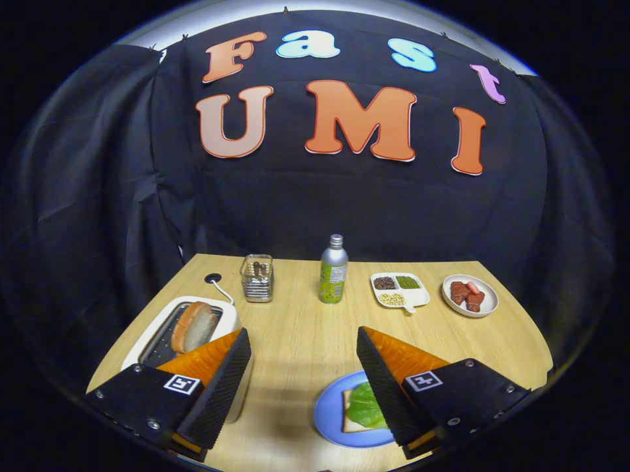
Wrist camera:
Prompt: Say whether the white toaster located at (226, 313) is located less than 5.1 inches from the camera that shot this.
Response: no

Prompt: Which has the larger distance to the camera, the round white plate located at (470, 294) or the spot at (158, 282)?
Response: the spot at (158, 282)

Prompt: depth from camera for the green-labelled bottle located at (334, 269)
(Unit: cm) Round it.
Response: 47 centimetres

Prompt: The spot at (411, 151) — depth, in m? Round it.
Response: 0.60 metres

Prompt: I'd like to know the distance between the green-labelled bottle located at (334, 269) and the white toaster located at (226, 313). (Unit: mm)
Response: 267 millimetres

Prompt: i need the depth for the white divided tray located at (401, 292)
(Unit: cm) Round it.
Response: 54 centimetres

